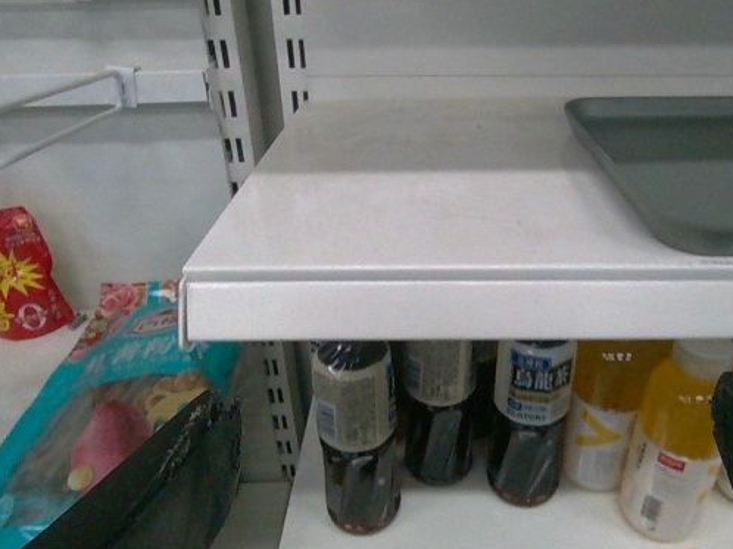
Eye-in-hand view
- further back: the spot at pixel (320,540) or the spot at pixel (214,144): The spot at pixel (214,144)
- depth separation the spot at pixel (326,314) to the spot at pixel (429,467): 238 mm
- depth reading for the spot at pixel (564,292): 282 mm
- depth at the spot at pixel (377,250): 315 mm
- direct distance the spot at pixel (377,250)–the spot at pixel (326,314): 45 mm
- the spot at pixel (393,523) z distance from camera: 516 mm
